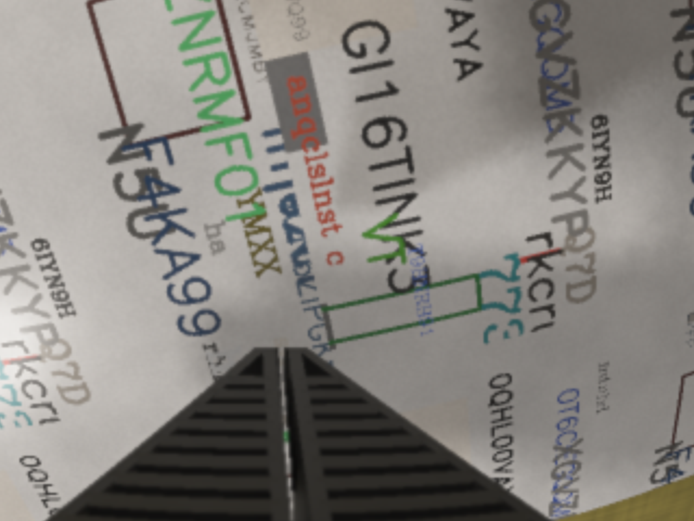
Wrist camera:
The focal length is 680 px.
(1) Which would the camera see as farther away: the spot at (536, 496) or the spot at (417, 176)? Use a full sentence.
Solution: Ranking the spot at (536, 496) and the spot at (417, 176) by depth, the farther comes out as the spot at (536, 496).
(2) Tell me the distance from the camera to the spot at (213, 278). (in centimetres) Round it. Use a full sentence.
Solution: Seen from the camera, the spot at (213, 278) lies at a depth of 14 cm.
(3) How much extra distance from the camera does the spot at (515, 483) have compared with the spot at (122, 194)? (in centimetres) Round it. Use a full sentence.
Solution: In this image, the spot at (515, 483) is behind the spot at (122, 194) by roughly 5 cm.
(4) How much distance lies between the spot at (24, 155) and the spot at (213, 278), point to point? (in centimetres) Round it. Use a full sentence.
Solution: The actual distance between the spot at (24, 155) and the spot at (213, 278) is close to 5 cm.
